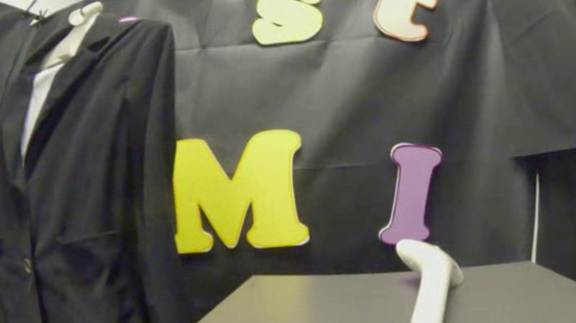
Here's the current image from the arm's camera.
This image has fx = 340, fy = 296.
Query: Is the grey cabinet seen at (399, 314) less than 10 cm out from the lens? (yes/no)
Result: No.
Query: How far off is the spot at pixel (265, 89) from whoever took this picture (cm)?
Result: 85.6 cm.
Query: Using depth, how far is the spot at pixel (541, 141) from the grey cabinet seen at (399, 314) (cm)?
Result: 58.2 cm.
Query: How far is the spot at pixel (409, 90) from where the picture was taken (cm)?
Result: 85.6 cm.
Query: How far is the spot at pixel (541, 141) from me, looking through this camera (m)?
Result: 0.605 m.
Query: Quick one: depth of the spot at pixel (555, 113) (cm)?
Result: 54.7 cm.
